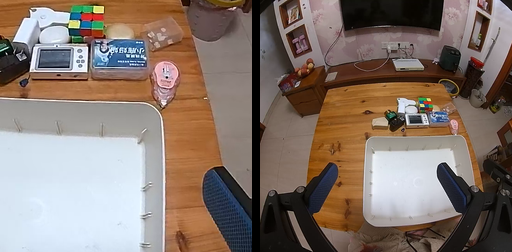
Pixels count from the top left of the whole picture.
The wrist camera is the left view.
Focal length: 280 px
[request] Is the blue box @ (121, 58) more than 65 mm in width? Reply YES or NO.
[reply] YES
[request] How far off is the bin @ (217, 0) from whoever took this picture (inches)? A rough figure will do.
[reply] 41 in
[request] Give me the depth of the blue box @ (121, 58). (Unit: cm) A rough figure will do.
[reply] 42 cm
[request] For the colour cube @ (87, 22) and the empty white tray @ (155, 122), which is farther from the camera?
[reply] The colour cube
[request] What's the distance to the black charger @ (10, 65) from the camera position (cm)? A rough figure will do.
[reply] 42 cm
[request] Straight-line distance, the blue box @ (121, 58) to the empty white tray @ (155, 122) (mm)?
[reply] 130 mm
